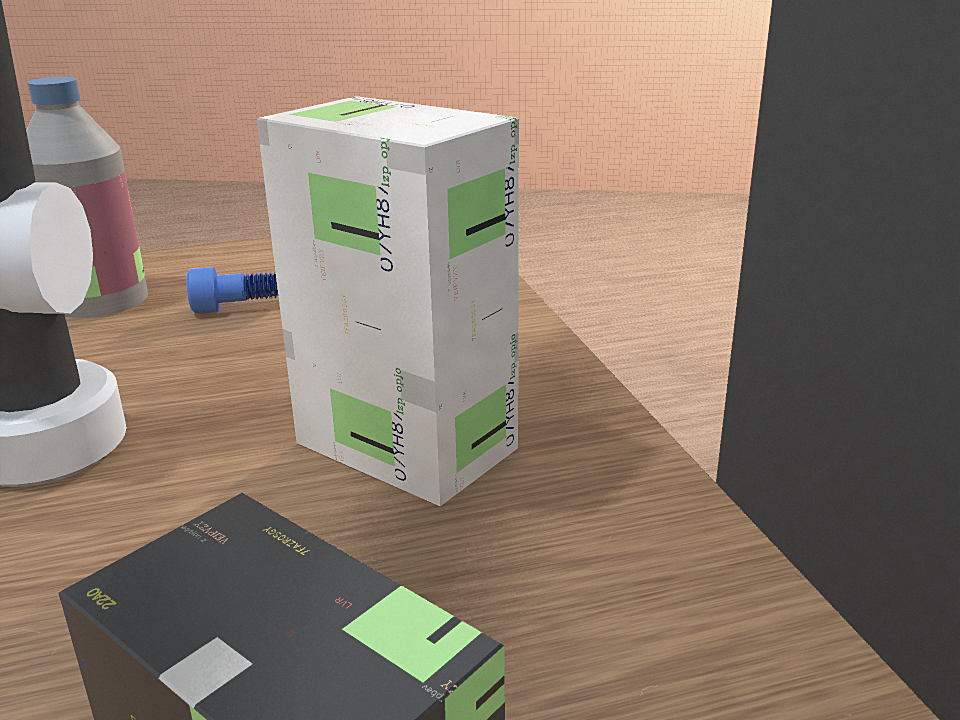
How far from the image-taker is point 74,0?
3.112 m

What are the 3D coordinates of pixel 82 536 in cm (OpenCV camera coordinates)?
(-18.0, 8.0, 41.0)

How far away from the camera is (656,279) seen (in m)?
2.362

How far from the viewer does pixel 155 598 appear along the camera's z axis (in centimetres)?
25.6

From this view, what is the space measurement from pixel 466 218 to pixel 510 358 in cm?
8.5

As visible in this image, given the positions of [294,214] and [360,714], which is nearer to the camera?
[360,714]

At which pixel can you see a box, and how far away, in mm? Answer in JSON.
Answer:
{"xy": [398, 285], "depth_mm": 388}

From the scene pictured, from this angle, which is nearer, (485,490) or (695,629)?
(695,629)

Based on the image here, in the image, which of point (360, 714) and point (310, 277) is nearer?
point (360, 714)

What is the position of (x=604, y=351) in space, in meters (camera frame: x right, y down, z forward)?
(0.271, -0.019, 1.981)

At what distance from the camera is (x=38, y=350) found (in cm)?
43.7

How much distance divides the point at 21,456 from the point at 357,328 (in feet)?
0.579

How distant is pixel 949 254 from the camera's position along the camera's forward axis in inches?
26.66

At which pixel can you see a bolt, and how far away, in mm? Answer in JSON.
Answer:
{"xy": [226, 288], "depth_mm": 630}

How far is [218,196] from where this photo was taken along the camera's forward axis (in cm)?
313.6

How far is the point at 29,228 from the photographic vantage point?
0.401 metres

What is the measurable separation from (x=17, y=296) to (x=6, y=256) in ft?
0.064

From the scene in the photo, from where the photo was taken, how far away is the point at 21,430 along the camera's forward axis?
0.432 meters

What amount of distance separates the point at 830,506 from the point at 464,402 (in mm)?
573
